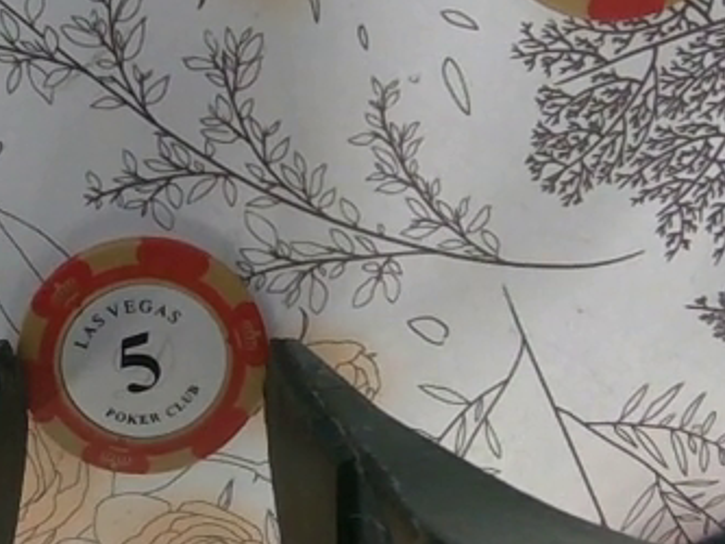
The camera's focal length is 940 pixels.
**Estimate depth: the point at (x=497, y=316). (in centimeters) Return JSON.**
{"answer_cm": 16.1}

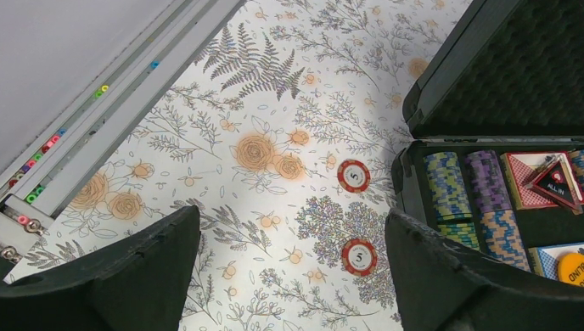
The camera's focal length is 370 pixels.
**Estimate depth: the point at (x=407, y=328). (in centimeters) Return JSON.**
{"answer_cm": 11.7}

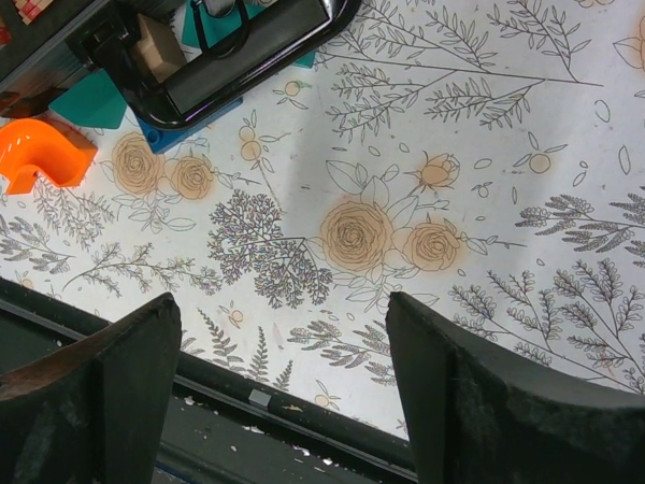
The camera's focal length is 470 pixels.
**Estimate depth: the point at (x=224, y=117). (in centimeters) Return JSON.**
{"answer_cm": 27.0}

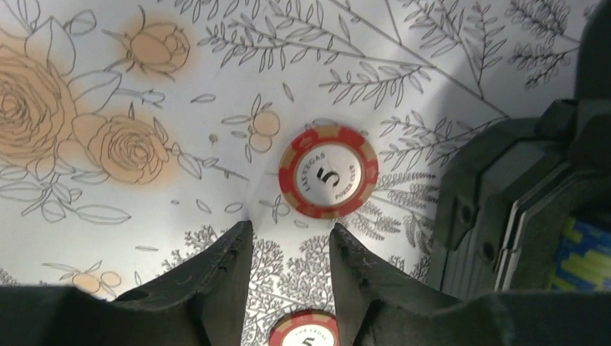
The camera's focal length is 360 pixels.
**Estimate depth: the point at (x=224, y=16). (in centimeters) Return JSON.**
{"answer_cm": 12.0}

